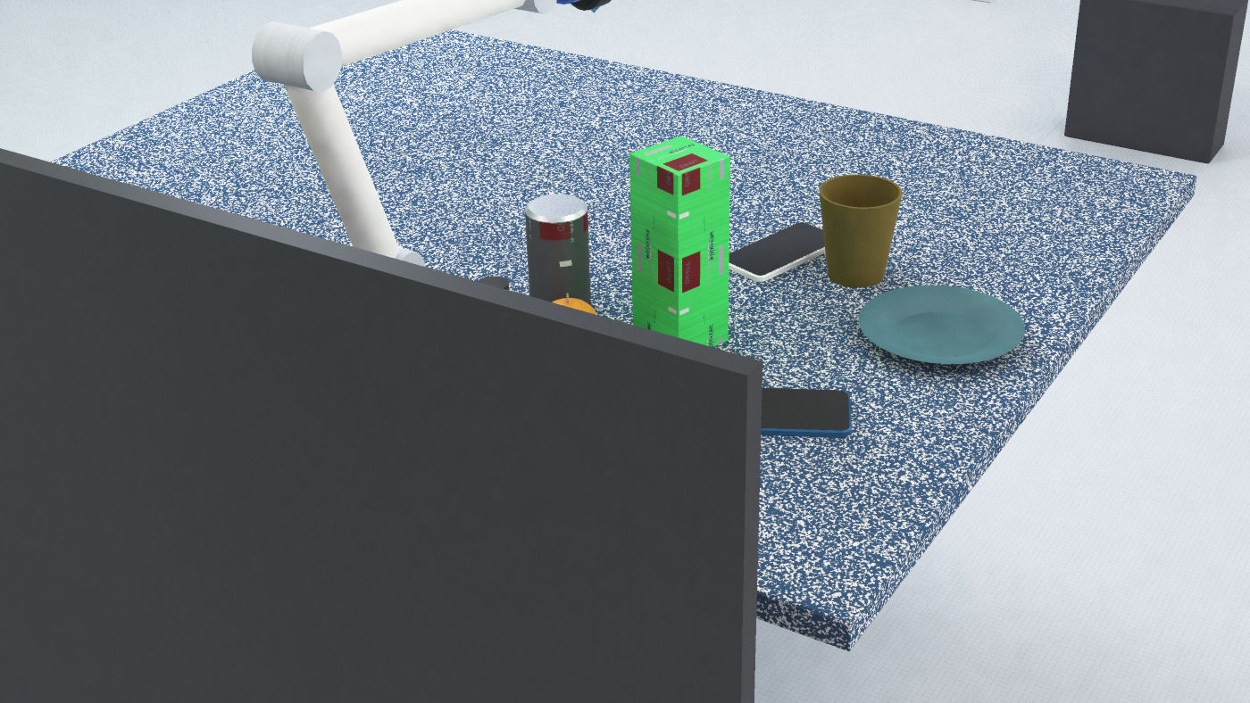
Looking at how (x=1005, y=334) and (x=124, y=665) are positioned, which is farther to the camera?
(x=1005, y=334)

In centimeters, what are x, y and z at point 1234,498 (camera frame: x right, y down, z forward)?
(99.1, 23.9, 273.6)

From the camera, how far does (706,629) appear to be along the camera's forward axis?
3.735 ft

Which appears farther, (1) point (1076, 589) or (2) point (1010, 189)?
(1) point (1076, 589)

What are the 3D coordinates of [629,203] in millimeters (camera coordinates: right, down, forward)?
(5, -180, 2054)

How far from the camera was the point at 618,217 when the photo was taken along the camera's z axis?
202.1 centimetres

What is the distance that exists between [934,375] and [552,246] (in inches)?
16.27

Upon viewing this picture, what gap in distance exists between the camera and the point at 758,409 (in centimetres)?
105.0

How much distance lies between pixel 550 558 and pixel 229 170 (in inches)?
44.89

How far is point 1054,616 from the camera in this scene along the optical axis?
8.150 ft

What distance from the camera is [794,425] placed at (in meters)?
1.595

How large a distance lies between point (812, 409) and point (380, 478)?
1.693 feet

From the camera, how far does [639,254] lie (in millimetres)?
1705

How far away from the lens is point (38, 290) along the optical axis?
138.0 centimetres

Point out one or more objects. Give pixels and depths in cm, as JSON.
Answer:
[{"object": "can", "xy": [558, 248], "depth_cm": 175.2}, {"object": "box", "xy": [680, 240], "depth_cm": 164.9}]

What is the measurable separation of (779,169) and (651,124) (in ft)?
0.738

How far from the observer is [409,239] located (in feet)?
6.493

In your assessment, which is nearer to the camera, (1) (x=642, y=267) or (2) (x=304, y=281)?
(2) (x=304, y=281)
